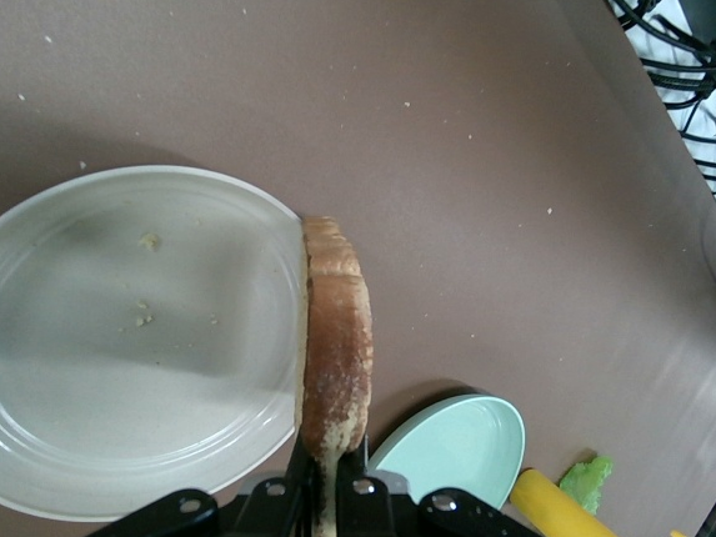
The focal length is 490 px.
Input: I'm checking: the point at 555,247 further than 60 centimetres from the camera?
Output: no
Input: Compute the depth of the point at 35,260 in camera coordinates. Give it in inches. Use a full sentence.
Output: The estimated depth of the point at 35,260 from the camera is 8.7 inches.
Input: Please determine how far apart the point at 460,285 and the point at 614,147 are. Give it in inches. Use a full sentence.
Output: The actual distance between the point at 460,285 and the point at 614,147 is close to 7.9 inches.
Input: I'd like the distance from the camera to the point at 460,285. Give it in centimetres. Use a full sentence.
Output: Along the camera's viewing axis, the point at 460,285 is 39.1 centimetres out.
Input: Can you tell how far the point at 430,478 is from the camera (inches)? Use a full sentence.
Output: The depth of the point at 430,478 is 17.6 inches.
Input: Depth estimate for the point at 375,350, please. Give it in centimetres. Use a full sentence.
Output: Seen from the camera, the point at 375,350 lies at a depth of 36.6 centimetres.
